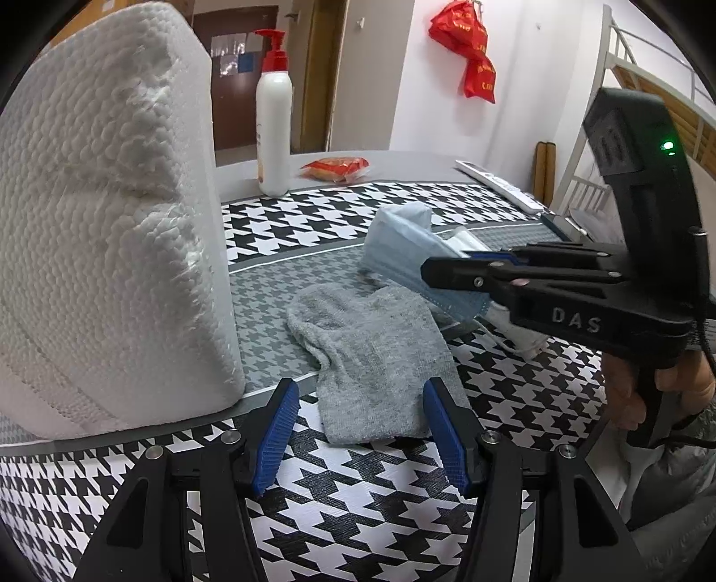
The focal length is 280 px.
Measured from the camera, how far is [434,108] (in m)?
1.110

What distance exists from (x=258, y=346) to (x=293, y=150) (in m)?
3.159

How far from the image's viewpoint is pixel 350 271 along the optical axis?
0.209 meters

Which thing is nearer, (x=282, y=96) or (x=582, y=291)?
(x=582, y=291)

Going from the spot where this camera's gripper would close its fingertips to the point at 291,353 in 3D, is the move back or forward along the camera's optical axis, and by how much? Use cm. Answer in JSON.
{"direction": "forward", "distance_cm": 2.4}

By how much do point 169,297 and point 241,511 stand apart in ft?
0.201

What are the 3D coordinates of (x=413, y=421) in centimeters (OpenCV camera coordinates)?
(2.5, 5.2, 12.2)

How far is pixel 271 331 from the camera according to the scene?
163 millimetres

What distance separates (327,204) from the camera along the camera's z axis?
281mm

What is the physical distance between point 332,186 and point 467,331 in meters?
0.244

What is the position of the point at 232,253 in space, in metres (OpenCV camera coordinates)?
(-0.107, -0.049, 0.211)

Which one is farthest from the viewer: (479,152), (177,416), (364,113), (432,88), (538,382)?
(479,152)

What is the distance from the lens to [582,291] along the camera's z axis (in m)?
0.085

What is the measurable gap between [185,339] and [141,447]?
88mm

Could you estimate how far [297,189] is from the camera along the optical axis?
306mm

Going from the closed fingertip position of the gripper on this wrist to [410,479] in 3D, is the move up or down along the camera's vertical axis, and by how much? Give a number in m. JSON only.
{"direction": "down", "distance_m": 0.045}

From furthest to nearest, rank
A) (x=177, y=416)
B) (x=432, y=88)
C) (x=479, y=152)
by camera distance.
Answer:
1. (x=479, y=152)
2. (x=432, y=88)
3. (x=177, y=416)

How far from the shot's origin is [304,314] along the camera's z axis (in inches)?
6.47

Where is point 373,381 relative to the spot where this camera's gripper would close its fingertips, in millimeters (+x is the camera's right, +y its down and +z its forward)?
(7, 0, 3)

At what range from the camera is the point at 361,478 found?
0.111 meters

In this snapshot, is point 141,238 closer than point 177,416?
Yes

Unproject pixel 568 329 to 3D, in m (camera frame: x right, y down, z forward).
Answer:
(0.076, 0.007, 0.079)

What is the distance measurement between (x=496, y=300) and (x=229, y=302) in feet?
0.473

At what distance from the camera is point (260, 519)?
0.298 ft

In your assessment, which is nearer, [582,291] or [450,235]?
[582,291]

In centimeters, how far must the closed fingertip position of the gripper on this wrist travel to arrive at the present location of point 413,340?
3.7

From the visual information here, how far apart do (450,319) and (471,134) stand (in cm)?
166.0
